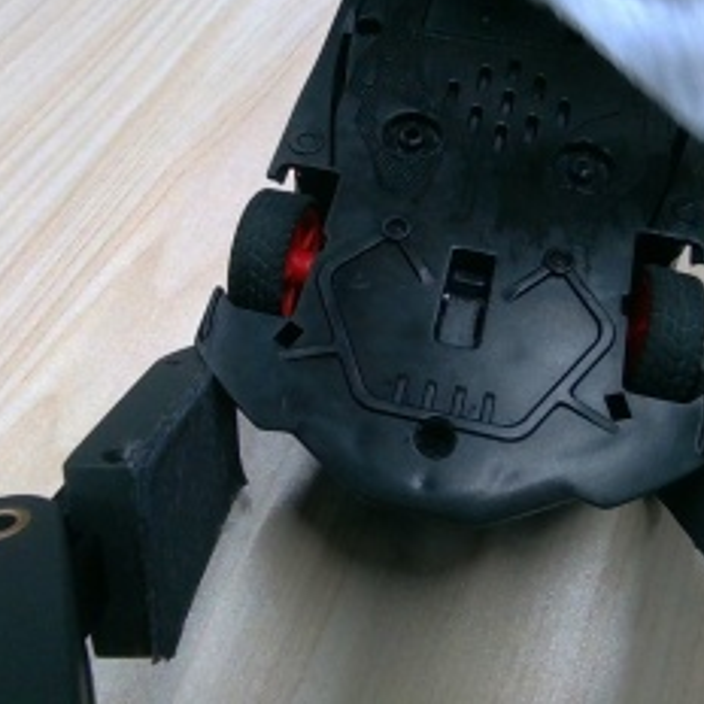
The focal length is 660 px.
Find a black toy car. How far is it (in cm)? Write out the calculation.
Pixel: (453, 329)
Edges: (274, 162), (700, 362)
Size in the image = √((700 − 274)² + (362 − 162)²) = 471 px
Real size ≈ 6.1 cm
Depth = focal length × real size / size in the image = 660 × 6.1 / 471 = 8.5 cm
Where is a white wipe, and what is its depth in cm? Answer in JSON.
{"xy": [699, 31], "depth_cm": 8.5}
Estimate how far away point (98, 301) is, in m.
0.140
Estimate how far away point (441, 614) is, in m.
0.100
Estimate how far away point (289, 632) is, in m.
0.102
